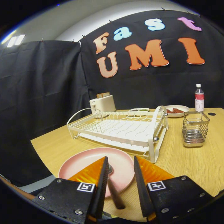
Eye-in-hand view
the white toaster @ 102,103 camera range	29in
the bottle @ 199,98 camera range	16in
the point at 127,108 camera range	39in
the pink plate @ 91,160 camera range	10in
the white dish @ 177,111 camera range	21in
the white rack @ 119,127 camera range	19in
